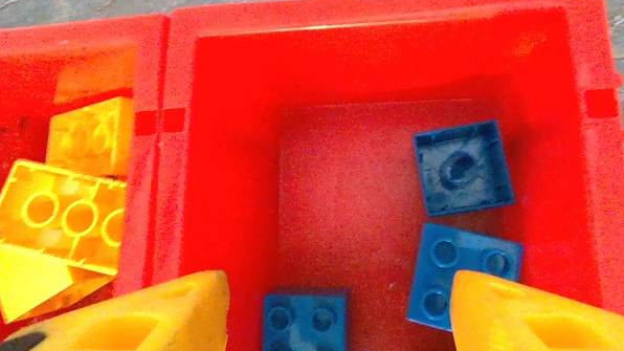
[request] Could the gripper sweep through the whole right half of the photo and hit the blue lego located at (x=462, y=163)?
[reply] yes
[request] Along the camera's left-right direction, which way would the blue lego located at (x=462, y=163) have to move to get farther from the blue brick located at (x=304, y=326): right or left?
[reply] right
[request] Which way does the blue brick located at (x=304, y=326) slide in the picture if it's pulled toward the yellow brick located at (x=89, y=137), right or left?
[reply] left
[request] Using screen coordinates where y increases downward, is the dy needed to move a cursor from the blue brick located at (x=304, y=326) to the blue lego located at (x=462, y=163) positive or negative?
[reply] negative
